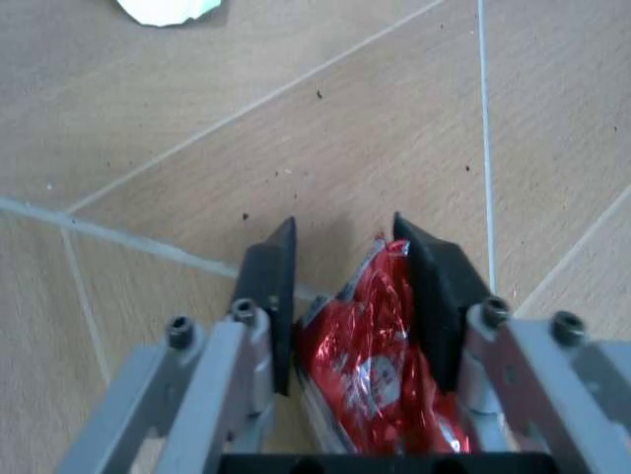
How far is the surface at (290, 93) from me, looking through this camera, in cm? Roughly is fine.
Around 19 centimetres

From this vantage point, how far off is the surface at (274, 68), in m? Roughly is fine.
Around 0.19 metres

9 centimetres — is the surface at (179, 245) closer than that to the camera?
No

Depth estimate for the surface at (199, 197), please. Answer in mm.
Around 161 millimetres

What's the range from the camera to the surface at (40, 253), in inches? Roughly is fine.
Around 6 inches

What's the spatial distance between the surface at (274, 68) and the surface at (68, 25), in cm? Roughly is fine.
Around 13 centimetres

